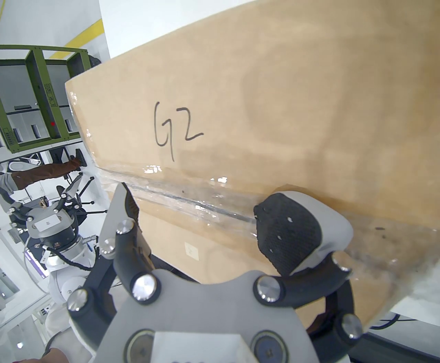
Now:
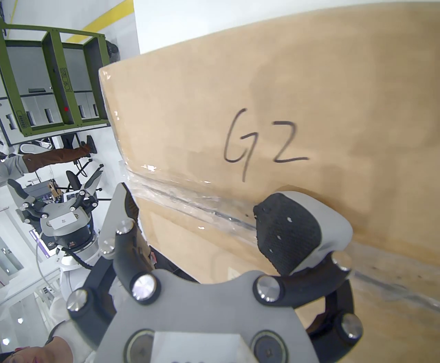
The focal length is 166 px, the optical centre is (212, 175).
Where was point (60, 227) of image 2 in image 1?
[45, 229]
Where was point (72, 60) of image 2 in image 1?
[56, 76]
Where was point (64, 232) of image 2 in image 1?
[48, 234]
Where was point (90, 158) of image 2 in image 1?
[80, 171]
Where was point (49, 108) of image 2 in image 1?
[35, 124]
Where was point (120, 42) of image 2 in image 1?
[102, 56]
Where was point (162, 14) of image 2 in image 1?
[128, 31]
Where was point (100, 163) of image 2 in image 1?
[91, 176]
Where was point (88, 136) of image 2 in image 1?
[76, 150]
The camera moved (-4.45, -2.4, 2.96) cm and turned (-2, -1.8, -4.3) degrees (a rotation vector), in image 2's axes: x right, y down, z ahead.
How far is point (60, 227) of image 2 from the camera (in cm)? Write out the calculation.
Match in image 1: (45, 229)
Lens distortion: too large to triangulate
Depth ≈ 28.0 cm
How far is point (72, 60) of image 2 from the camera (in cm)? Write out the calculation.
Match in image 1: (56, 76)
Lens distortion: too large to triangulate
Depth ≈ 126.3 cm
